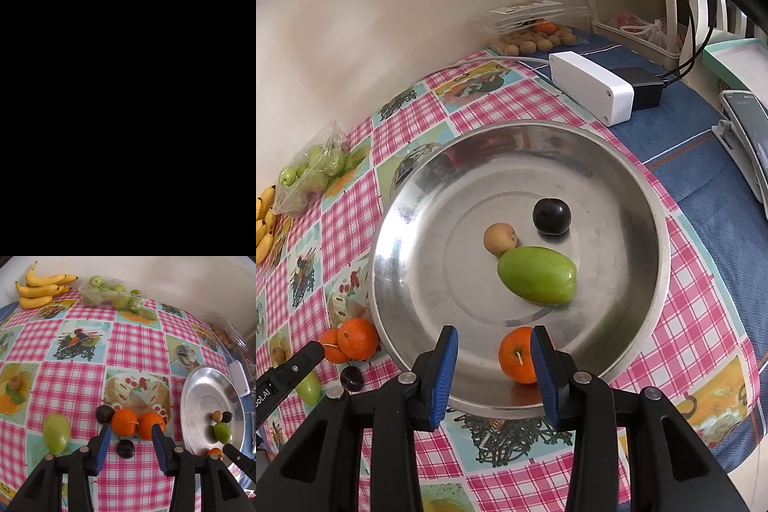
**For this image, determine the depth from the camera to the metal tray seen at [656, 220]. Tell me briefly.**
0.13 m, roughly.

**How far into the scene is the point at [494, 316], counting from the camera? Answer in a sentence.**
Its depth is about 0.17 m.

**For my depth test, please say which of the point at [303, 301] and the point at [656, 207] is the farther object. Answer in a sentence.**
The more distant is the point at [303, 301].

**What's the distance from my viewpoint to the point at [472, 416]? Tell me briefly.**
Close to 0.15 m.

